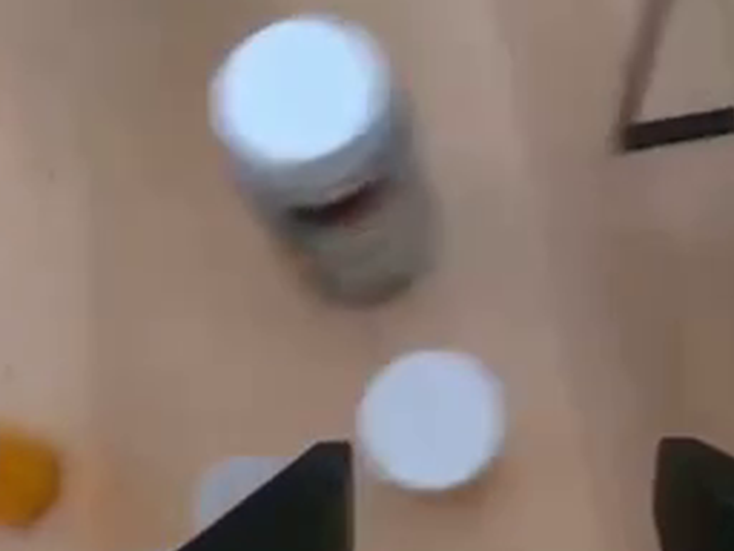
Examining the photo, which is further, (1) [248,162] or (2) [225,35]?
(2) [225,35]

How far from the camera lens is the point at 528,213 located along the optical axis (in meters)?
0.379

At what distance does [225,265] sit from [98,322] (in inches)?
2.25

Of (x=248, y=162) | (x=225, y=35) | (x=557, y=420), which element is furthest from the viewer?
(x=225, y=35)

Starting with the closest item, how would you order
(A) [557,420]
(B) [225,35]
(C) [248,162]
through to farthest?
(C) [248,162] → (A) [557,420] → (B) [225,35]

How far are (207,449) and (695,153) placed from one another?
230mm

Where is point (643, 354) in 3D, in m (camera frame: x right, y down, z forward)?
(0.107, 0.031, 0.352)

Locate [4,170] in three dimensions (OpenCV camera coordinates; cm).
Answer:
(-15.9, -4.5, 42.6)

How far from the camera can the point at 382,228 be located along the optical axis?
12.34 inches

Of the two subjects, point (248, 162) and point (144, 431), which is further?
point (144, 431)

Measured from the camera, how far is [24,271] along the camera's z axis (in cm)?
40.6

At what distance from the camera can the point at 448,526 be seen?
342 millimetres

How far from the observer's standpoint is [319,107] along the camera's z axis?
0.274m

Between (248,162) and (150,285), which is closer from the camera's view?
(248,162)

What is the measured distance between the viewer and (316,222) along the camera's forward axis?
0.299 m

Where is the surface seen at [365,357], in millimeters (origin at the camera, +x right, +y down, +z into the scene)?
(0, 33, 369)

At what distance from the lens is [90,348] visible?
0.389m

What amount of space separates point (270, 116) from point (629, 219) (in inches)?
6.57

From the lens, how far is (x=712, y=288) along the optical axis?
35.7 cm

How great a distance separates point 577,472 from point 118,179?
0.757ft

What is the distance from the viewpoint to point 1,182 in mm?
424

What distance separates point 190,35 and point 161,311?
131 millimetres

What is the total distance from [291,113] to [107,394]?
0.540 ft
